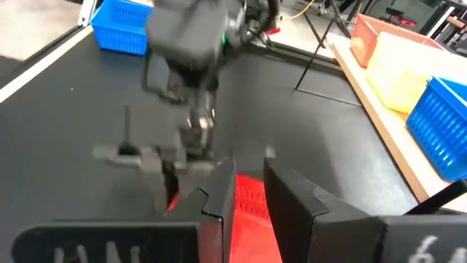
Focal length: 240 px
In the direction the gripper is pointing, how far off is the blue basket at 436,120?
~14.1 cm

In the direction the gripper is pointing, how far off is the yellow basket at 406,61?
~20.1 cm

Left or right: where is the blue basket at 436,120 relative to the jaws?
right

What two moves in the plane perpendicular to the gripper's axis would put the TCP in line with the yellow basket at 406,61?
right: 19.9 cm, then up: 3.3 cm

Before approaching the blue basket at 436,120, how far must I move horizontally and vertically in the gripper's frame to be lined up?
right: 20.4 cm, then down: 2.2 cm

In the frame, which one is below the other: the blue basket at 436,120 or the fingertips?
the fingertips

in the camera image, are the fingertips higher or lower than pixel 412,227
higher

